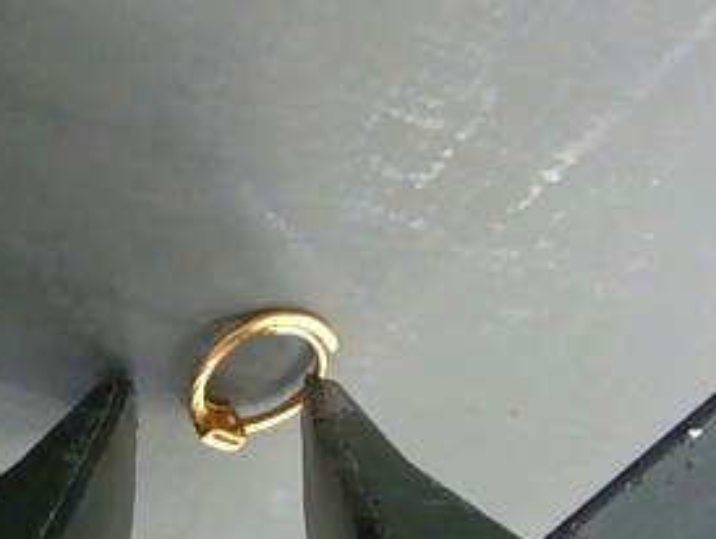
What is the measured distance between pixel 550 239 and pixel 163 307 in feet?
0.19

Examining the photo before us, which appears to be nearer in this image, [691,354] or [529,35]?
[529,35]

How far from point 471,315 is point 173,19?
73 millimetres

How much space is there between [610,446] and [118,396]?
0.11 meters

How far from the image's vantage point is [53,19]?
10.1 centimetres

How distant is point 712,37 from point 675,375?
0.249 feet

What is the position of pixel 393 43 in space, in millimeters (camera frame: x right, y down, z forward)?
(4, -26, 118)

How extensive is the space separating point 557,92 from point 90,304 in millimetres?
66

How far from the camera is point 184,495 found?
17.0 cm

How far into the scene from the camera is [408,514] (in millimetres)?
95

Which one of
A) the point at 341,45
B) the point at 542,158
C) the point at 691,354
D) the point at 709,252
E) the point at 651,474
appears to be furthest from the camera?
the point at 651,474

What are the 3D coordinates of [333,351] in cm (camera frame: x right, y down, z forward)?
(-0.4, 1.2, 15.6)

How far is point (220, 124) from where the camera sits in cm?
11.8

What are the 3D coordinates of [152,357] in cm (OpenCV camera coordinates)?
(-2.9, 1.2, 14.3)

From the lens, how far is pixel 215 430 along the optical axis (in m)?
0.15

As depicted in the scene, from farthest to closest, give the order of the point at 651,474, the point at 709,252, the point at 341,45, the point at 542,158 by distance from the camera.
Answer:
the point at 651,474
the point at 709,252
the point at 542,158
the point at 341,45

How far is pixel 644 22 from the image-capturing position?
12.9 cm

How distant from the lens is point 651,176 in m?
0.15

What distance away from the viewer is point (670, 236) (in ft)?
0.53

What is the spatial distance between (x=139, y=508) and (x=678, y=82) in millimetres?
105

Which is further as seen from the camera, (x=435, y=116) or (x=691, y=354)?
(x=691, y=354)

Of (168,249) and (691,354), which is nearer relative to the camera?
(168,249)

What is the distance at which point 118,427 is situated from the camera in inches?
4.84
